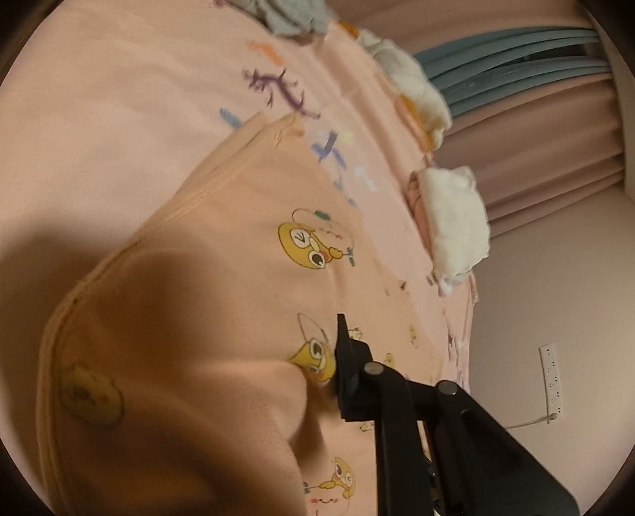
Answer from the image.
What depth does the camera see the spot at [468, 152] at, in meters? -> 1.038 m.
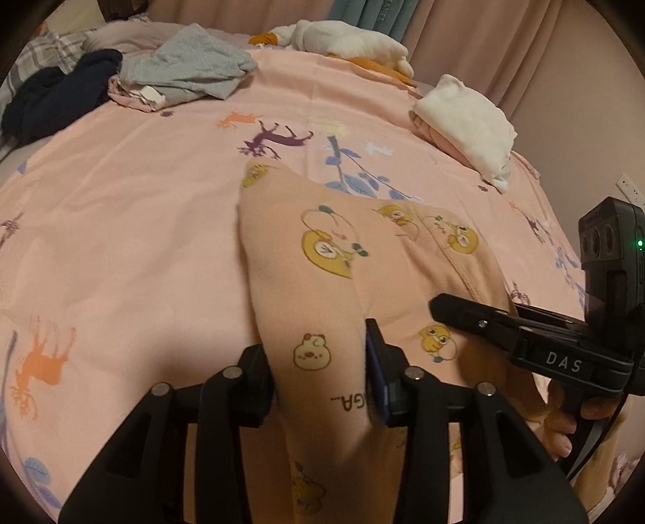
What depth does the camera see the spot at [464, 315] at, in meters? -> 0.125 m.
